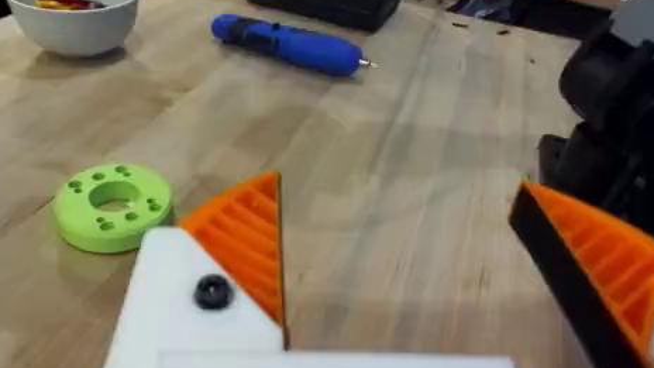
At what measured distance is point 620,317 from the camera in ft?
0.58

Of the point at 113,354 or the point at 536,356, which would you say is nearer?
the point at 113,354

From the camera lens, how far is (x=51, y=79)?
21.47 inches

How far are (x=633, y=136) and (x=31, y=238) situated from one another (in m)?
0.45

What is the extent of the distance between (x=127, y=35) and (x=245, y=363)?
23.44 inches

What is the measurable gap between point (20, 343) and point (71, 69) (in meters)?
0.37

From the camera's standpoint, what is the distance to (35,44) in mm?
567

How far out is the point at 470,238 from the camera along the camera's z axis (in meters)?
0.44

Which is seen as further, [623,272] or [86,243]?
[86,243]

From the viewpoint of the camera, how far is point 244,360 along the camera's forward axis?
4.05 inches

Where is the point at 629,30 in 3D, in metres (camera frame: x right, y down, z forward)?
(0.221, -0.114, 0.399)

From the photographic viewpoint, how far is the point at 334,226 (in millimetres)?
427

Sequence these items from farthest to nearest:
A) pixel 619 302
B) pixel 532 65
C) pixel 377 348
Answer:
pixel 532 65 → pixel 377 348 → pixel 619 302

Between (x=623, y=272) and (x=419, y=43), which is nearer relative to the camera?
(x=623, y=272)

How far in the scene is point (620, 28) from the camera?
1.327 ft

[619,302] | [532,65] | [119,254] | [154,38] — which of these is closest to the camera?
[619,302]

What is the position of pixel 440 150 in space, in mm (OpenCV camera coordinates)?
(117, -36, 550)

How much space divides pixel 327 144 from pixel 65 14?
312mm

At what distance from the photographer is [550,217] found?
183 mm

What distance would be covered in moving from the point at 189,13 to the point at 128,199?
456mm

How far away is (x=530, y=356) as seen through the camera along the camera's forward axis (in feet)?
1.17

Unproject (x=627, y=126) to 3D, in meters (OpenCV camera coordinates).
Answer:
(0.224, -0.044, 0.407)

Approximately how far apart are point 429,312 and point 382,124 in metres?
0.25
